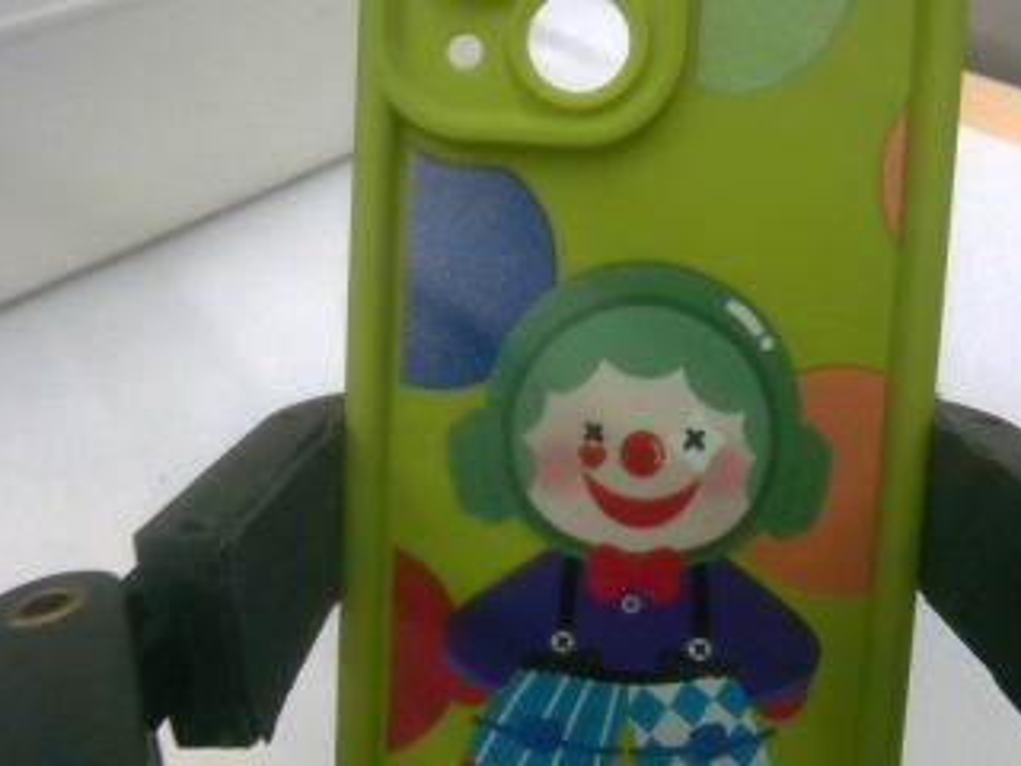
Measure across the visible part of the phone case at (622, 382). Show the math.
Actual size: about 6.9 cm
Edge pixels: (350, 375), (934, 390)
Apparent size = sqrt((934 - 350)^2 + (390 - 375)^2) = 584 px
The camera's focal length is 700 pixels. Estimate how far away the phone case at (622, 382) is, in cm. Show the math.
Depth = focal length * actual size / apparent size = 700 * 6.9 / 584 = 8.3 cm
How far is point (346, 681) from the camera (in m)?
0.084
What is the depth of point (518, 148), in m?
0.079
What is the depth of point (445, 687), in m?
0.086
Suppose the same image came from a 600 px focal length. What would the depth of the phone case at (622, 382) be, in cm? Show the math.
Depth = focal length * actual size / apparent size = 600 * 6.9 / 584 = 7.1 cm
